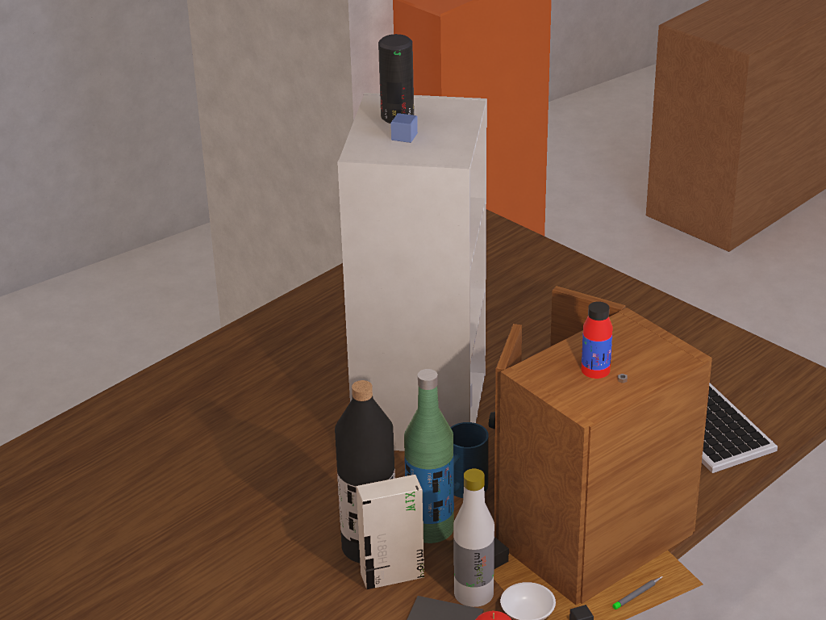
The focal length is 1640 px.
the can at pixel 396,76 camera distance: 8 feet
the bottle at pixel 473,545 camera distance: 8 feet
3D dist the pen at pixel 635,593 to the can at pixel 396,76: 3 feet
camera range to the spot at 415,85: 12 feet
